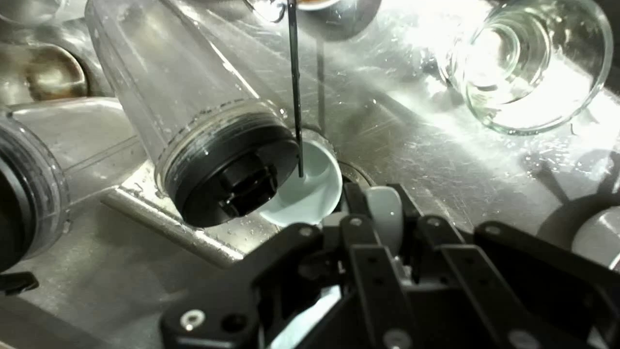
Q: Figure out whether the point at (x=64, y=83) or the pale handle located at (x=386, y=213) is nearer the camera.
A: Should be the pale handle located at (x=386, y=213).
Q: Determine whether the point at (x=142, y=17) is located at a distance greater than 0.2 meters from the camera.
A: Yes.
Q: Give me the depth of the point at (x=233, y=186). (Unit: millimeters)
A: Roughly 218 millimeters.
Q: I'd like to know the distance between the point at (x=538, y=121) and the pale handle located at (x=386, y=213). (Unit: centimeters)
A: It comes to 16.5 centimeters.
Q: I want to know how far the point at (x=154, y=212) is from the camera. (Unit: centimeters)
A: Depth: 40.5 centimeters.
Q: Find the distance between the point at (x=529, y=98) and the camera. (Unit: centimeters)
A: The camera is 26.6 centimeters from the point at (x=529, y=98).
